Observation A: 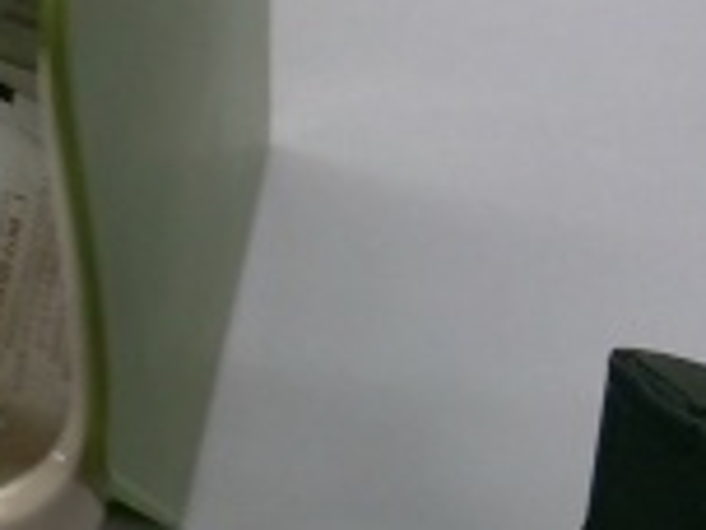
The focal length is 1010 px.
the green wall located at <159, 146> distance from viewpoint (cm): 13
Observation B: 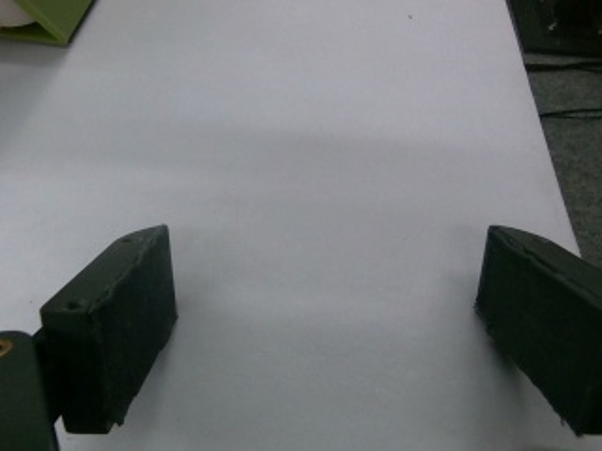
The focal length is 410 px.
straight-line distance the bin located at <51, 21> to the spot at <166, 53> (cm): 4
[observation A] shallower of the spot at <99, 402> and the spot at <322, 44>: spot at <99, 402>
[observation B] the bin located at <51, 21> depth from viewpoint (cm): 14
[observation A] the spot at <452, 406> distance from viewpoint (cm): 21
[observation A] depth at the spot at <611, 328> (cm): 23
